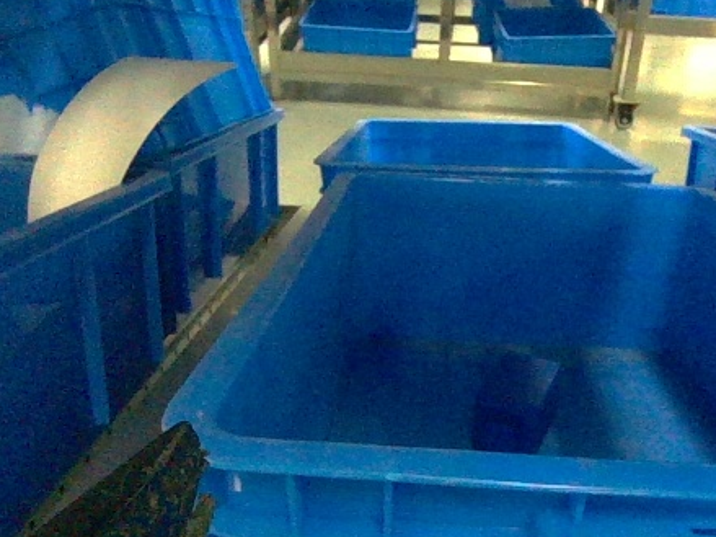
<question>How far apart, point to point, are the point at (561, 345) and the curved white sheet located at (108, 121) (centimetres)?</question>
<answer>42.3</answer>
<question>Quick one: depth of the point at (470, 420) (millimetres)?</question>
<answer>486</answer>
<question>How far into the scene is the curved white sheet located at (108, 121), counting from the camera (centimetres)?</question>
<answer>53.6</answer>
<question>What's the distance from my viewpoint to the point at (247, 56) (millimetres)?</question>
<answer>915</answer>
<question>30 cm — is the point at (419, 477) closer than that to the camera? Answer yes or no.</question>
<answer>yes</answer>
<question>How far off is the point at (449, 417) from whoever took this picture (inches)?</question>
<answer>19.4</answer>
